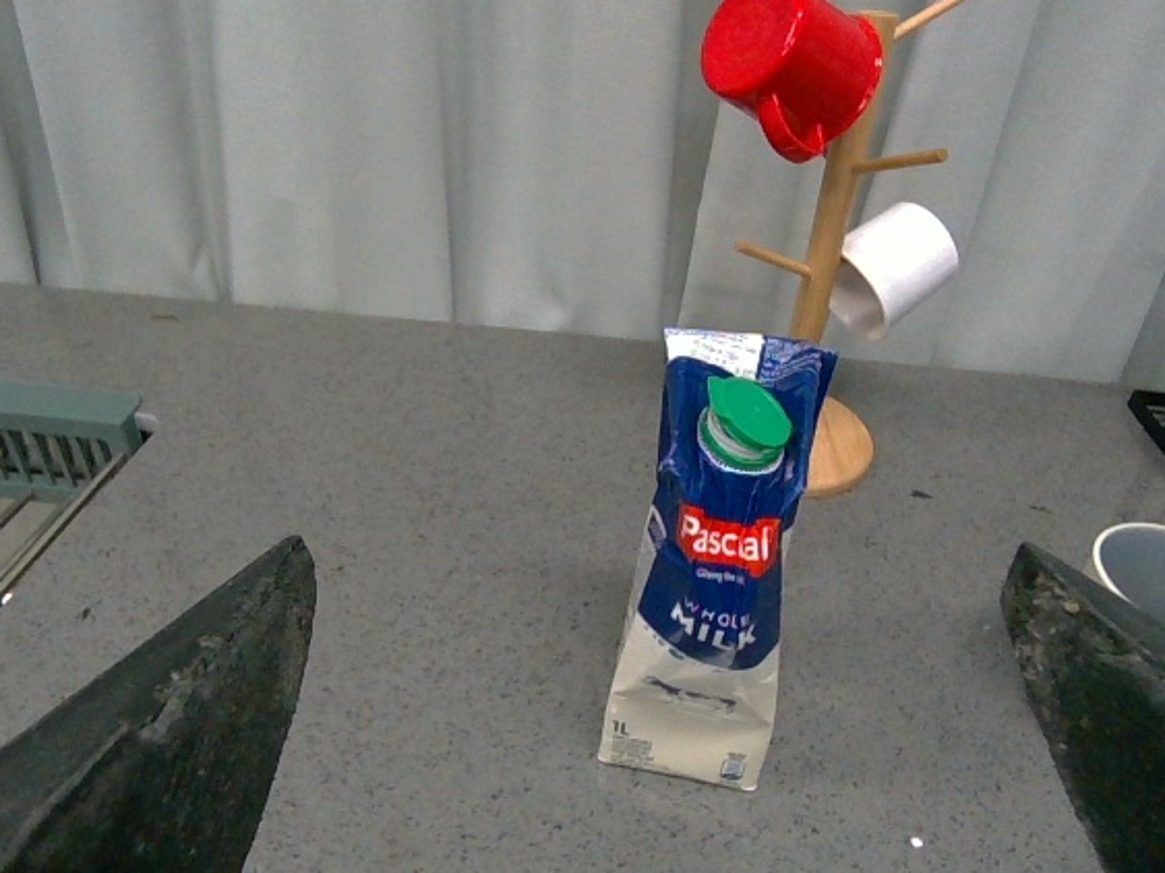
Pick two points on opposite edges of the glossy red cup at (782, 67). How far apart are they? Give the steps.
True size ≈ 6.7 cm
Opposite edges: (743, 109), (838, 8)
Apparent size = sqrt((838 - 743)^2 + (109 - 8)^2) = 139 px
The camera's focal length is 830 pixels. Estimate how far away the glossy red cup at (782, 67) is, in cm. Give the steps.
Distance from the camera = focal length * true size / apparent size = 830 * 6.7 / 139 = 40.0 cm
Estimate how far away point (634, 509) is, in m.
0.535
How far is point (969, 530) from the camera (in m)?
0.537
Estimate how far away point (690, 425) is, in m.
0.292
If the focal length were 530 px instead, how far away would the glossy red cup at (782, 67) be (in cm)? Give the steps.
Distance from the camera = focal length * true size / apparent size = 530 * 6.7 / 139 = 25.5 cm
